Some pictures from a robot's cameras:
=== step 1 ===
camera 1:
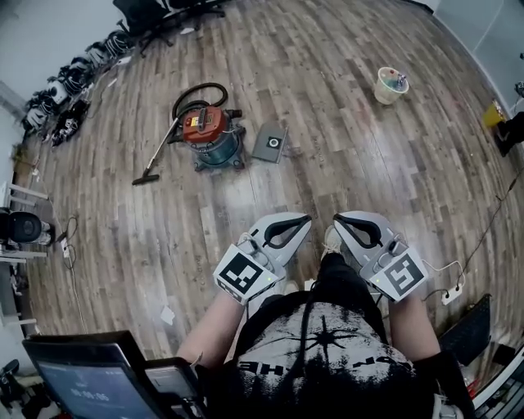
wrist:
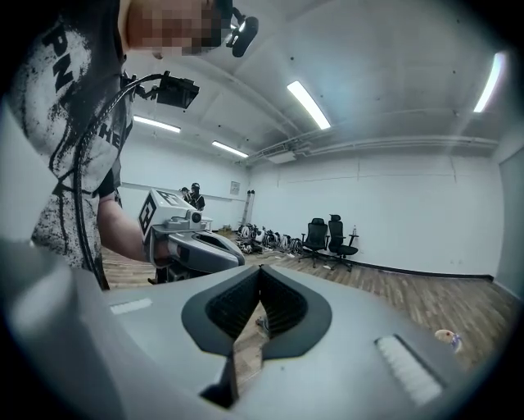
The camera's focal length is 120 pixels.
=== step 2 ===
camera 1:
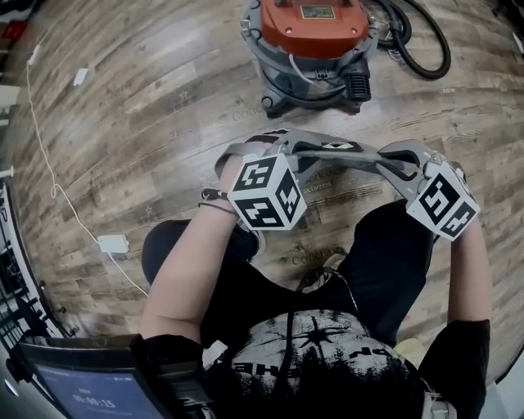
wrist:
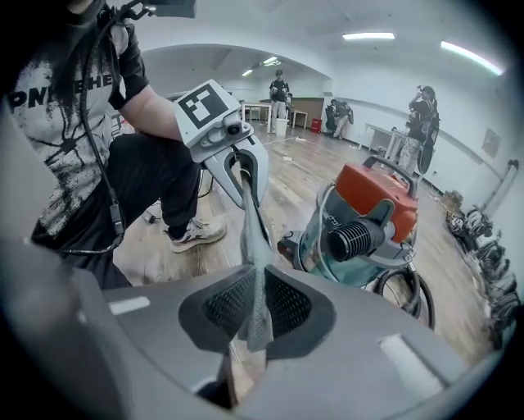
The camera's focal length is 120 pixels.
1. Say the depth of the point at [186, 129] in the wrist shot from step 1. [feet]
10.1
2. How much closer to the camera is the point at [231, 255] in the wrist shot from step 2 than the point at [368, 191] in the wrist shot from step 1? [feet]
6.3
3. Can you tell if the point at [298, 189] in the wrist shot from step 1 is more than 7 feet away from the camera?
yes
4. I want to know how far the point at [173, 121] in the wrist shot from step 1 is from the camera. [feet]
8.8
